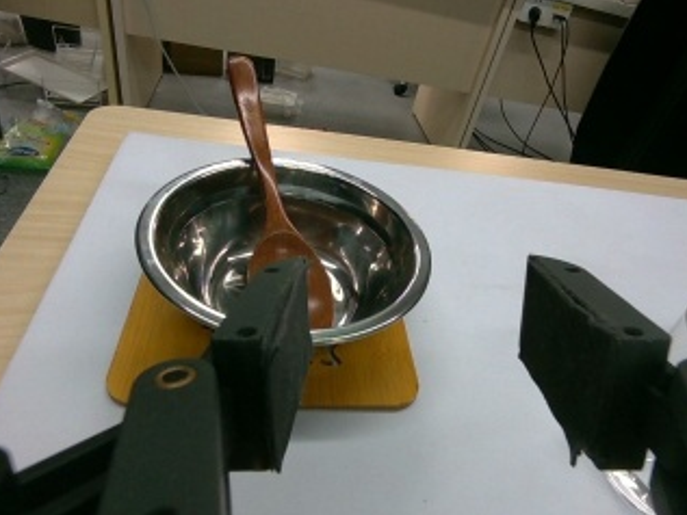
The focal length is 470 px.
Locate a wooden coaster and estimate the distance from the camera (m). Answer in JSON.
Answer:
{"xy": [358, 373], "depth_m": 0.230}

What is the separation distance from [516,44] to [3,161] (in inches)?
63.34

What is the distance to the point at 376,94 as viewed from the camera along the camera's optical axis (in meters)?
2.41

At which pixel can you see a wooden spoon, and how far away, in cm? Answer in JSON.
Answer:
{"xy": [267, 193], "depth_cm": 25.9}

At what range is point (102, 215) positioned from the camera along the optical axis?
0.958 feet

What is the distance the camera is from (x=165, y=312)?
0.784 feet

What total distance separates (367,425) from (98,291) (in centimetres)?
15.2

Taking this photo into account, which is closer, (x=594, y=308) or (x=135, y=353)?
(x=594, y=308)

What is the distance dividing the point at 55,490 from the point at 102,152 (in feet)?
1.20

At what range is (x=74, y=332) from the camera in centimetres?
22.6

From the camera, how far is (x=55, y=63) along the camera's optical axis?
70.24 inches

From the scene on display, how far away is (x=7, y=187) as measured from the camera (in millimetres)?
1304

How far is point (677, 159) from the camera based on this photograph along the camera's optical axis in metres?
1.38

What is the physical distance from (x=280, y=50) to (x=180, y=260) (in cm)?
145.9

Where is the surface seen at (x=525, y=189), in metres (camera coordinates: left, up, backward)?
(-0.167, 0.063, -0.419)

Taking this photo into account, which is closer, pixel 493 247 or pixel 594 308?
pixel 594 308

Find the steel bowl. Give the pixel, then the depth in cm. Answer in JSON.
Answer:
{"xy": [360, 258], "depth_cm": 26.7}

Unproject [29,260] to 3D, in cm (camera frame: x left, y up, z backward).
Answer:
(17.9, -0.2, -28.0)

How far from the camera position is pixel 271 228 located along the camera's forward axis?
0.25 meters

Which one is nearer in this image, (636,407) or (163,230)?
(636,407)
